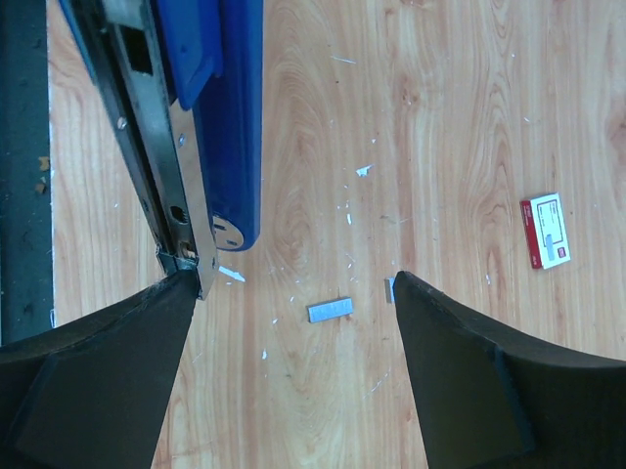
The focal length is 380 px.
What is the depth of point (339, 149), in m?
0.312
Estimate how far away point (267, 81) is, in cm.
29.4
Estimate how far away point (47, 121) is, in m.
0.251
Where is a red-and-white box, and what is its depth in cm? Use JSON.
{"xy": [542, 212], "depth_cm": 36.4}
